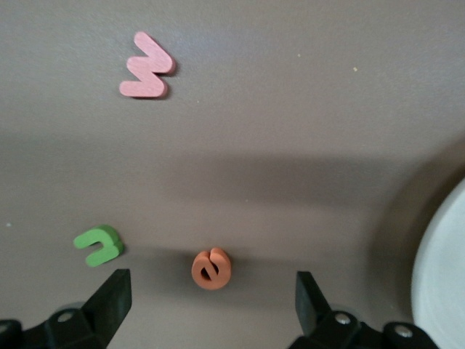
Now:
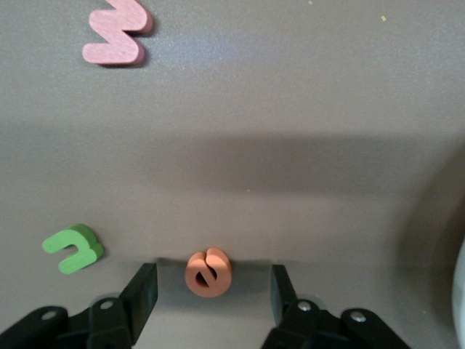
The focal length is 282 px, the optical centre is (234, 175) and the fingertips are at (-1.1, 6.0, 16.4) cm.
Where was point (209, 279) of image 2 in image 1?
[212, 274]
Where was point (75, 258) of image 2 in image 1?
[100, 253]
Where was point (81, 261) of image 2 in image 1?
[104, 256]
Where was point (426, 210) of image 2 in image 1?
[391, 221]
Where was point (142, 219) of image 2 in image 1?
[157, 222]
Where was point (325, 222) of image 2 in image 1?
[309, 228]
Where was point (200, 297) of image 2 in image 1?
[203, 289]
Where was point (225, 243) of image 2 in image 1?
[226, 244]
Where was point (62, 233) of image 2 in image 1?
[91, 231]
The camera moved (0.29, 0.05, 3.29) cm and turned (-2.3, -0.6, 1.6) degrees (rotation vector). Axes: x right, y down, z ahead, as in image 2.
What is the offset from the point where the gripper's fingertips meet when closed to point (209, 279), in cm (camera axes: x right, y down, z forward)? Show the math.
In image 1: (212, 274)
Lens distortion: small
Without the rotation = (212, 274) rotated by (2.3, 0.6, -1.6) degrees = (218, 262)
Disparity in y = 262 - 279 = -17 px
Pixels from centre = 262 - 175 = 87 px
Depth = (focal length * move down - pixels from centre * move ahead) / disparity = (282 * 0.05 - 87 * 3.29) / (-17) = (14.1 - 286.23) / (-17) = -272.13 / (-17) = 16.0 cm
Right of the camera = (x - centre x) * depth / focal length = (209 - 234) * 16.0 / 282 = -1.4 cm
Down from the camera = (y - centre y) * depth / focal length = (279 - 175) * 16.0 / 282 = 5.9 cm
Offset = (right, down, depth) - fingertips = (-1.4, 5.9, 16.0) - (-1.1, 6.0, 16.4) = (-0.3, -0.1, -0.4) cm
Would closing now pinch that exact spot? yes
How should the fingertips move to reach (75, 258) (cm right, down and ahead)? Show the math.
In image 1: (100, 253)
Lens distortion: small
Without the rotation = (100, 253) rotated by (2.3, 0.6, -1.6) degrees = (107, 244)
Disparity in x = 107 - 75 = 32 px
Pixels from centre = 107 - 234 = -127 px
Depth = (focal length * move right - pixels from centre * move ahead) / disparity = (282 * 0.29 - (-127) * 3.29) / 32 = (81.78 - (-417.83)) / 32 = 499.61 / 32 = 15.6 cm
Right of the camera = (x - centre x) * depth / focal length = (75 - 234) * 15.6 / 282 = -8.8 cm
Down from the camera = (y - centre y) * depth / focal length = (258 - 175) * 15.6 / 282 = 4.6 cm
Offset = (right, down, depth) - fingertips = (-8.8, 4.6, 15.6) - (-1.1, 6.0, 16.4) = (-7.7, -1.4, -0.8) cm
Would closing now pinch that exact spot? no
